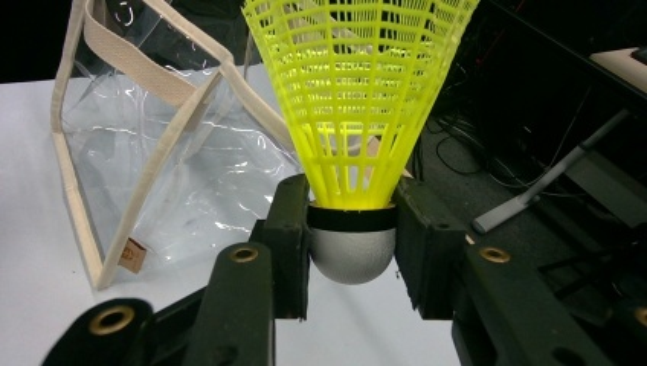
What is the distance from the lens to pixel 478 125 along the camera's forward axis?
1.806 meters

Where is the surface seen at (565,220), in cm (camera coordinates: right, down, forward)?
(113.4, 17.7, 154.0)

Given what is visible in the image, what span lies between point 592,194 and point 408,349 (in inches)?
54.42

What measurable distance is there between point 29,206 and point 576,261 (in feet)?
4.565

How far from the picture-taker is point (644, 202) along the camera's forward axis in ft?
3.809

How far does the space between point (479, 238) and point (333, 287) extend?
1.165 metres

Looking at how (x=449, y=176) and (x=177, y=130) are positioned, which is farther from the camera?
(x=449, y=176)

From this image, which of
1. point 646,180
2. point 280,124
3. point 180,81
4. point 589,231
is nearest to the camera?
point 280,124

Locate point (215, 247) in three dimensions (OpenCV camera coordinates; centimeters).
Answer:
(-10.6, 6.5, 32.9)

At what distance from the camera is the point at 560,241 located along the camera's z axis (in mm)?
1433

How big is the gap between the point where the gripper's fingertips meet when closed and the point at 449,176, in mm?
1530

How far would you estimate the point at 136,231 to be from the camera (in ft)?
1.047

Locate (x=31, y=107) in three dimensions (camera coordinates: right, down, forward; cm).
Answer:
(-33.5, -8.6, 37.9)

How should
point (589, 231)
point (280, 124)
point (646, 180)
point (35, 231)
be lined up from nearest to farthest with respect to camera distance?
point (280, 124) → point (35, 231) → point (646, 180) → point (589, 231)

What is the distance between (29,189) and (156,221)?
0.393ft

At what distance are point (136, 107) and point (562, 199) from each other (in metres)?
1.844

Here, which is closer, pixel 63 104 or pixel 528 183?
pixel 63 104

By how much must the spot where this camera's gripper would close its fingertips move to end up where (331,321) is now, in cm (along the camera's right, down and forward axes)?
(0.0, 12.4, 19.9)

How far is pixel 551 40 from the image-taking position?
2.667 ft

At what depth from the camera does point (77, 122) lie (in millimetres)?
363

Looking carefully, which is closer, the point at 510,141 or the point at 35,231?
the point at 35,231

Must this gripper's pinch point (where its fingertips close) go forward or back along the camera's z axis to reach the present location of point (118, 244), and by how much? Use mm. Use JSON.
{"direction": "forward", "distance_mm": 144}

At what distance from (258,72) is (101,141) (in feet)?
0.870

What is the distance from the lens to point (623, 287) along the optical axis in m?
0.814

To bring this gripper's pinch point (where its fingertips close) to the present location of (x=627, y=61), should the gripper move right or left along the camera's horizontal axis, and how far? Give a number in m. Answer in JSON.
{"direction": "right", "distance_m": 0.827}

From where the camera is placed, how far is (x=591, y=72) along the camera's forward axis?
0.765 m

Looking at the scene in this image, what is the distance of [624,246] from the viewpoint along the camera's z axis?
33.07 inches
